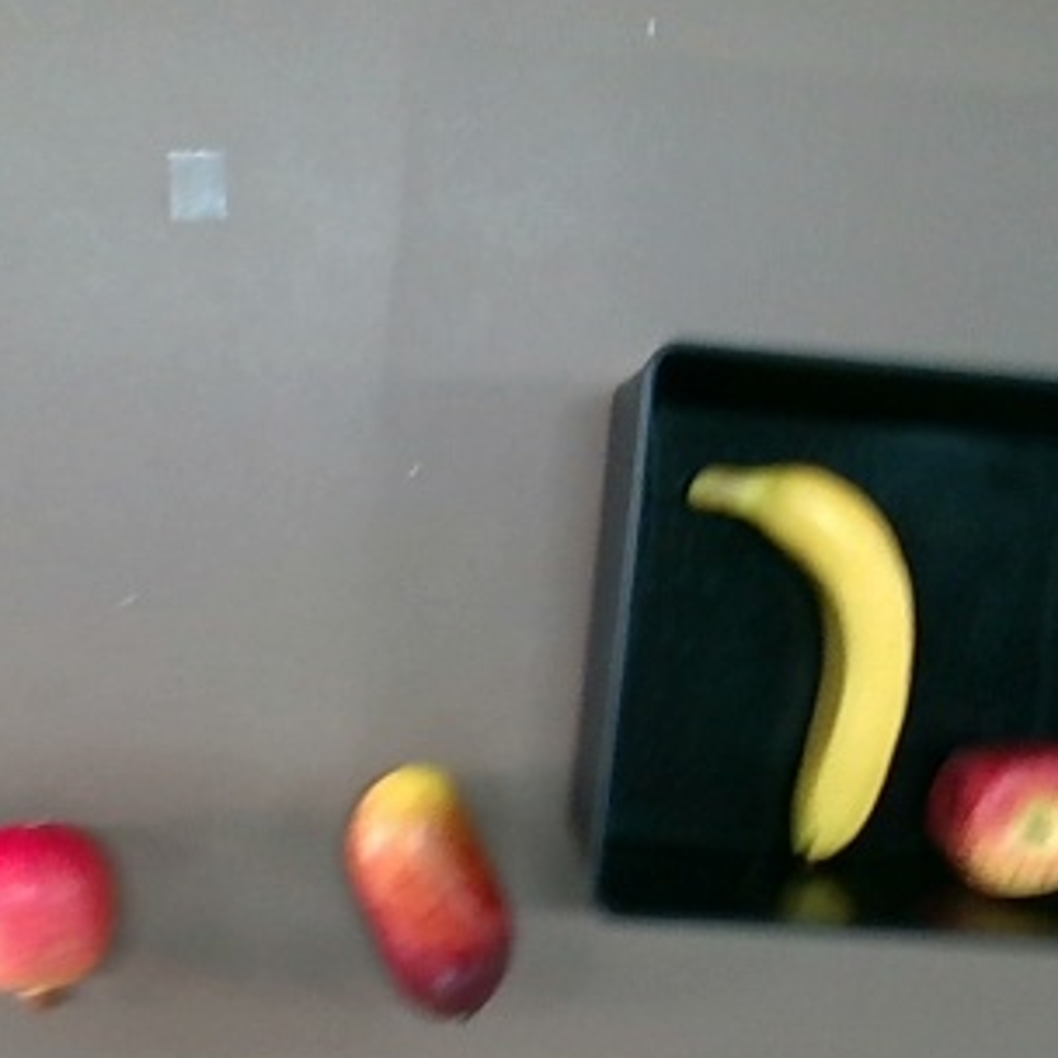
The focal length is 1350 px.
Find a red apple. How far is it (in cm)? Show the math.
Position in the image: (1021, 809)
Opposite edges: (1016, 743), (1016, 896)
Apparent size = 896 − 743 = 153 px
Physical size ≈ 7.0 cm
Depth = focal length × physical size / apparent size = 1350 × 7.0 / 153 = 61.8 cm
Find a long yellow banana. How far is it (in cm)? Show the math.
Position in the image: (819, 520)
Opposite edges: (776, 465), (877, 794)
Apparent size = √((877 − 776)² + (794 − 465)²) = 344 px
Physical size ≈ 16.1 cm
Depth = focal length × physical size / apparent size = 1350 × 16.1 / 344 = 63.2 cm
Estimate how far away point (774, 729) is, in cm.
65.9
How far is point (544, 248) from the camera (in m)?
0.61
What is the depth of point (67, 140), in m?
0.60
